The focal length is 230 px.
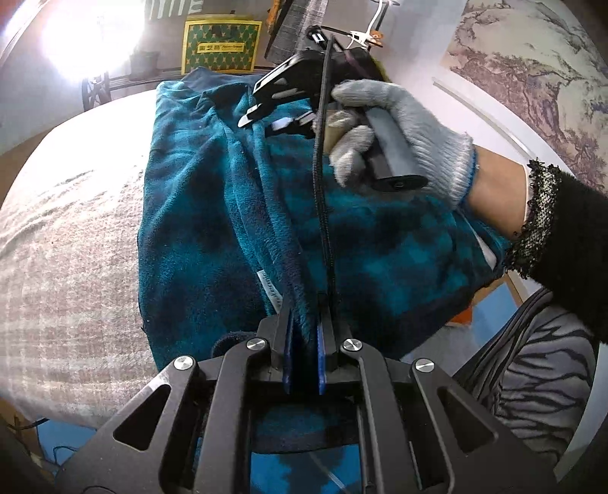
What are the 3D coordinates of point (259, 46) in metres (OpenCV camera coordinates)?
(-0.217, -0.903, 0.781)

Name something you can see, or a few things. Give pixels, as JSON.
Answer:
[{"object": "yellow-green box", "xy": [222, 45]}, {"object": "landscape wall hanging", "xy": [532, 76]}, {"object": "beige checked bed cover", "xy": [68, 243]}]

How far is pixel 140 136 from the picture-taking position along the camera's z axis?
27.6cm

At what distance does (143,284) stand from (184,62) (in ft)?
3.418

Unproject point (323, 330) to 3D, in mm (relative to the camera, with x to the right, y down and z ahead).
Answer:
(7, 35, 85)

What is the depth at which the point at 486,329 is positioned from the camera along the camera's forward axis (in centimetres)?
60.6

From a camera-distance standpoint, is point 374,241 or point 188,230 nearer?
point 188,230

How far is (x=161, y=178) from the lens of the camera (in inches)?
7.23

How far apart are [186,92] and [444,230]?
0.485 m

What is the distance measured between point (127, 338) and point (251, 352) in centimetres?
13.5

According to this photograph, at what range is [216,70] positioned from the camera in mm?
767

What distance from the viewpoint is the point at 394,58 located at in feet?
4.016

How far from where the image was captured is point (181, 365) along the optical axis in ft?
0.195

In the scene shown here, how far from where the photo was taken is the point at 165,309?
0.115 m

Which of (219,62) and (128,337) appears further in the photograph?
(219,62)

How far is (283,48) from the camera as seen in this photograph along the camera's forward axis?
0.721 meters

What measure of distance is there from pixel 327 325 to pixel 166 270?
0.348ft

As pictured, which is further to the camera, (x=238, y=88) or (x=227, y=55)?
(x=227, y=55)
